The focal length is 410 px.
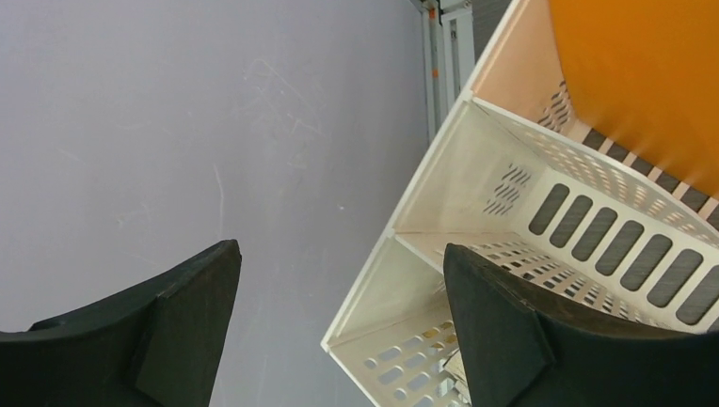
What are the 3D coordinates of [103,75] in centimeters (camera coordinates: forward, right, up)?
(20.4, -13.3, 6.6)

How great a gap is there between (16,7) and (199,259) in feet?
0.518

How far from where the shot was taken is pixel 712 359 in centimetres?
4.5

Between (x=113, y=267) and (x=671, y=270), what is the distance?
1.435ft

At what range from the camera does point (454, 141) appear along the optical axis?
218mm

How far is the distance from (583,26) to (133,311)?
0.795 feet

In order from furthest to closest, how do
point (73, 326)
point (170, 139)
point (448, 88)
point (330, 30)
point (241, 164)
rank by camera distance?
point (448, 88) > point (330, 30) > point (241, 164) > point (170, 139) > point (73, 326)

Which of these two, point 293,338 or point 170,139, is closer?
point 170,139

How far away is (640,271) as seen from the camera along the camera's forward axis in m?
0.380

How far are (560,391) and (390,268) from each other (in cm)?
17.6

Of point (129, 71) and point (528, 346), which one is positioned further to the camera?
point (129, 71)

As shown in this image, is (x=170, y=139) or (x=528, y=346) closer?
(x=528, y=346)

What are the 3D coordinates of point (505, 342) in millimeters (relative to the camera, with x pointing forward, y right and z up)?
(94, 33, -32)

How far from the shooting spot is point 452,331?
32.6 cm

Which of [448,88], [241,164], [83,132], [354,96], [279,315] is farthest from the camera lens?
[448,88]

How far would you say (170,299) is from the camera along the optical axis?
90 mm

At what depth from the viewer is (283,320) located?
0.309m

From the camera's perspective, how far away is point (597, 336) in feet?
0.202

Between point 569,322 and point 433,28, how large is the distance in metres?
0.538

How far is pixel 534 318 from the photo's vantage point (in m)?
0.081

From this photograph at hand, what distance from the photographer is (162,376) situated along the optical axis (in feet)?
0.285

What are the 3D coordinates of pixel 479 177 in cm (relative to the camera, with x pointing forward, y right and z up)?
(28.1, 8.2, 1.8)

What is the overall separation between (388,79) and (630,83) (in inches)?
10.32
